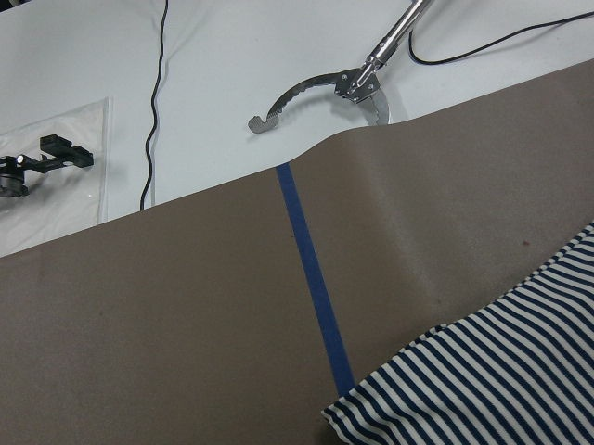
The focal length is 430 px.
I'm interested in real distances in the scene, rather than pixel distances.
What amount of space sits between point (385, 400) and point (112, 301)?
0.618ft

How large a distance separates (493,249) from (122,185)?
1.317 ft

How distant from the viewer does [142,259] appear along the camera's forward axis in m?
0.30

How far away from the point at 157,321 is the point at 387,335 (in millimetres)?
143

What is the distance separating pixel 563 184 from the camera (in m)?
0.26

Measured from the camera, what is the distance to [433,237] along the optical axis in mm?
260

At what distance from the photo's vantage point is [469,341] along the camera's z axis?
0.21m

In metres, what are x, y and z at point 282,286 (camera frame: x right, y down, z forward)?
(-0.009, 0.038, 0.266)

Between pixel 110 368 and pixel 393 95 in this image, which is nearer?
pixel 110 368

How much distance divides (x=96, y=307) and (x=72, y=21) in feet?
2.09

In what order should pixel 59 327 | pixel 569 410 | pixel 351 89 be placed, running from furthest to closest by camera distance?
pixel 351 89
pixel 59 327
pixel 569 410

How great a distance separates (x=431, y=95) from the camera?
0.47m

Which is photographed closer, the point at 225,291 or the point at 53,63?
the point at 225,291

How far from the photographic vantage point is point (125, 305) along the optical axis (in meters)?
0.29

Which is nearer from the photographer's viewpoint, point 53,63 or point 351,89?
point 351,89

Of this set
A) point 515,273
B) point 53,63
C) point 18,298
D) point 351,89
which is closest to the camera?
point 515,273

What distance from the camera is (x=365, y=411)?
209 millimetres

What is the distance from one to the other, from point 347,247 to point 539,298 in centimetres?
10.7

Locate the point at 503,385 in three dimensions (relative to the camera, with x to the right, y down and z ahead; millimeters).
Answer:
(95, 74, 199)

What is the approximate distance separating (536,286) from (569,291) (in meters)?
0.01

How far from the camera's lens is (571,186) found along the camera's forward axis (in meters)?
0.26

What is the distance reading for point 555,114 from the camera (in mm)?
286

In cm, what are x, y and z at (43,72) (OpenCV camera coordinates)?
(-39.0, -23.4, 65.9)
